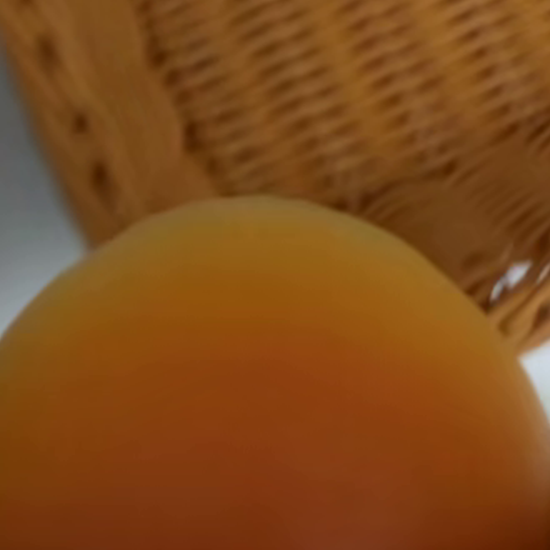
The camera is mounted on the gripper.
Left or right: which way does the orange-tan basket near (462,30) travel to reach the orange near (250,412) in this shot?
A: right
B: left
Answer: B
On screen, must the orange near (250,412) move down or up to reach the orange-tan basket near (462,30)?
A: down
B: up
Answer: B
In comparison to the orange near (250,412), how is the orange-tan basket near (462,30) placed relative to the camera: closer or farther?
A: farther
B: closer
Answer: A
